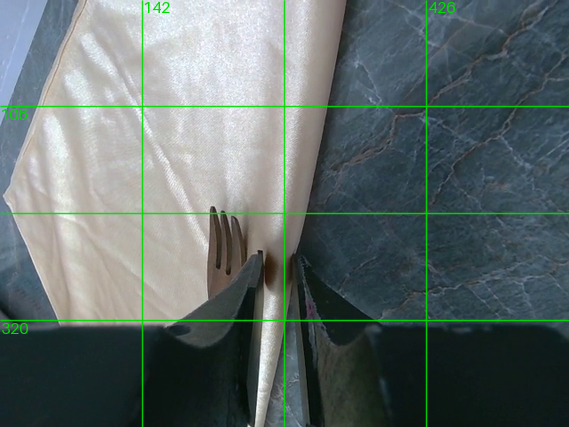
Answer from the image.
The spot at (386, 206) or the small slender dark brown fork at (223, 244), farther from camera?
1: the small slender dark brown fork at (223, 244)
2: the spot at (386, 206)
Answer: 1
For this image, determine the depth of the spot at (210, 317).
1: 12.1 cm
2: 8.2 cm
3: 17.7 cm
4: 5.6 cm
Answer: 2
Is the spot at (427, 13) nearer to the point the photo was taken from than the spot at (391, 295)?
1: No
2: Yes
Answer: 2
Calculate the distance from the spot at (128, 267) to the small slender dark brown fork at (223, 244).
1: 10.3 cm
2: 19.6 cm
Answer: 1
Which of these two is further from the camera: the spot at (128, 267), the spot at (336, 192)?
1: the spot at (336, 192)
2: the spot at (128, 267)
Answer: 2
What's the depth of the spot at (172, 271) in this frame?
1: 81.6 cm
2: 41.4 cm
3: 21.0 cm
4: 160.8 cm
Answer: 3
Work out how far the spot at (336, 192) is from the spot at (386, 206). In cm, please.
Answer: 2.1 cm.
